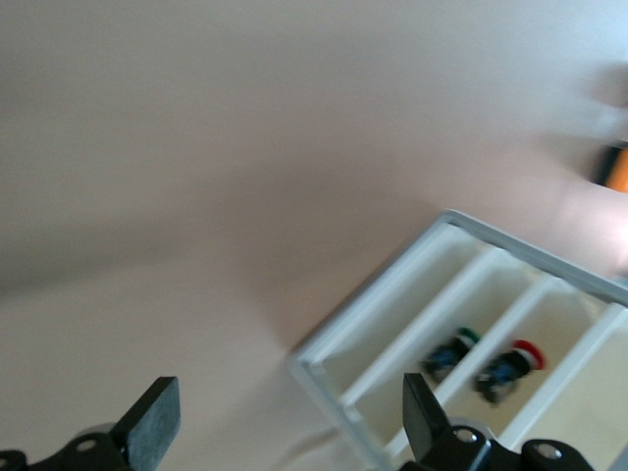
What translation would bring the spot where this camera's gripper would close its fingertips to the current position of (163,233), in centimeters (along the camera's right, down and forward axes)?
(-11.1, -6.8, 13.5)

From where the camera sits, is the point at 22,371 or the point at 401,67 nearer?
the point at 22,371

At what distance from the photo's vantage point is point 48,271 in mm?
264

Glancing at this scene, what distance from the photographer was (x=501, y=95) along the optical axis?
455 millimetres

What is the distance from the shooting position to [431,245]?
1.548 feet

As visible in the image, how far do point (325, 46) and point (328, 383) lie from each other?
34.6 centimetres

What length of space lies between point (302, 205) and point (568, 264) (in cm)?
27.9

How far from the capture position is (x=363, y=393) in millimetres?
402

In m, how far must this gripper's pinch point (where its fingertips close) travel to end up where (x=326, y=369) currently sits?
0.306

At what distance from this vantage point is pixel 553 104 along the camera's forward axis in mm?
528

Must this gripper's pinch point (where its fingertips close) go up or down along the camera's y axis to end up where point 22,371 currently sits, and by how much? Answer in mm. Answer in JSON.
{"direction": "down", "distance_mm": 38}

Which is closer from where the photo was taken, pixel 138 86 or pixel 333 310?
pixel 138 86

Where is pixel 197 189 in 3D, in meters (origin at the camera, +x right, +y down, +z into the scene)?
(-0.094, -0.039, 0.299)

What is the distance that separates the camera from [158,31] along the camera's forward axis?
0.774ft

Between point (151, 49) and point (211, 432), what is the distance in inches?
15.86

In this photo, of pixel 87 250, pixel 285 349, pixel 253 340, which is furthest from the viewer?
pixel 285 349

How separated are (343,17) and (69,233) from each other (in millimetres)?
261

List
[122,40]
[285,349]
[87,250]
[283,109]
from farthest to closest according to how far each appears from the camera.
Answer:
[285,349]
[283,109]
[87,250]
[122,40]

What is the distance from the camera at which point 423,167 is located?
436 millimetres

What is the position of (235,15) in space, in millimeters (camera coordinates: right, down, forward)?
(-56, -152, 255)

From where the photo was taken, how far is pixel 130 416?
0.389ft

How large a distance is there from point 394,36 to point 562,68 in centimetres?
31.1

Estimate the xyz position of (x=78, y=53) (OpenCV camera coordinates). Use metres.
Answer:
(-0.139, -0.108, 0.219)

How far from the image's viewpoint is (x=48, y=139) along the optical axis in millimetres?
230

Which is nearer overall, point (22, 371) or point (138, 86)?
point (138, 86)

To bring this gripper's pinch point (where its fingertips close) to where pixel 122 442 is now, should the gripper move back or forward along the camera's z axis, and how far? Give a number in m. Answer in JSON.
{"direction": "back", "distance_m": 0.053}

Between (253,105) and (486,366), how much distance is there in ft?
1.207
